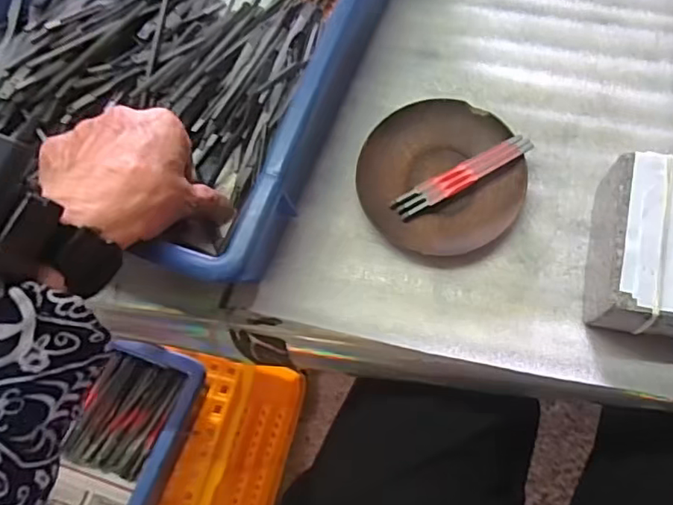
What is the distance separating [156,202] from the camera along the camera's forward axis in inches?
12.18

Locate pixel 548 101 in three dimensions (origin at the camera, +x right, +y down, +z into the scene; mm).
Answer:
(159, -114, 392)

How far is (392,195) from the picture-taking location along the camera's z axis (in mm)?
382

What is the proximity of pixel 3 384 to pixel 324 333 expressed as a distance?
0.556 ft

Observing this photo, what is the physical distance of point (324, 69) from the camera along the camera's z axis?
35.6 cm

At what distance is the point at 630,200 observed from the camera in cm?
30.1

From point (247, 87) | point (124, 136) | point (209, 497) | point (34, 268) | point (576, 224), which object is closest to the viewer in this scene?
point (34, 268)

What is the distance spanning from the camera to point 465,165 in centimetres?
37.1

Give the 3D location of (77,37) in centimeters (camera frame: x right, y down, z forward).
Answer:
(-17.8, -15.3, 41.9)

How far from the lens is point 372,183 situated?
384 mm

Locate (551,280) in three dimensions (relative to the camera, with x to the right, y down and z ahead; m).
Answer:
(0.143, 0.018, 0.354)

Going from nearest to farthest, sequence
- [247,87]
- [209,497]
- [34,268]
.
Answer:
[34,268]
[247,87]
[209,497]

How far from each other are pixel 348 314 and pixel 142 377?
38.7 centimetres

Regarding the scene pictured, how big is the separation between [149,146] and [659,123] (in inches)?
13.50

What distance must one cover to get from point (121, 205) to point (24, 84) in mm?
183

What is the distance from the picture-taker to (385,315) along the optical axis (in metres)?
0.362

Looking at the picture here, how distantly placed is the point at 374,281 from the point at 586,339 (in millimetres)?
142

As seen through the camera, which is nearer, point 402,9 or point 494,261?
point 494,261

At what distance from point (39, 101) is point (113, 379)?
35.7 centimetres

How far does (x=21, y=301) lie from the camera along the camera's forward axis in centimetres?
25.5

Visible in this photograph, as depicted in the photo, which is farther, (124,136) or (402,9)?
(402,9)

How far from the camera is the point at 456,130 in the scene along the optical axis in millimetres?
389
